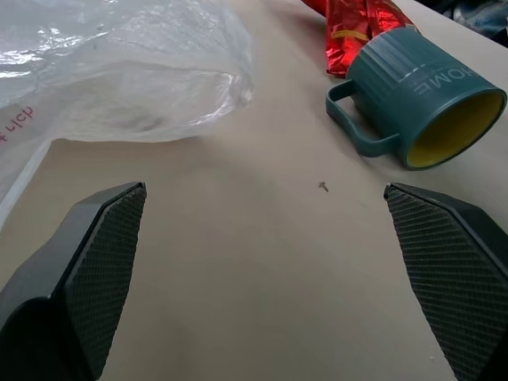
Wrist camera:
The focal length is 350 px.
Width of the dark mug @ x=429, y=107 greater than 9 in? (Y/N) N
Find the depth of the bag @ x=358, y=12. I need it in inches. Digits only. 12.7
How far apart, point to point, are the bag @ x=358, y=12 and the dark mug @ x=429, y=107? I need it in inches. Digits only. 6.4
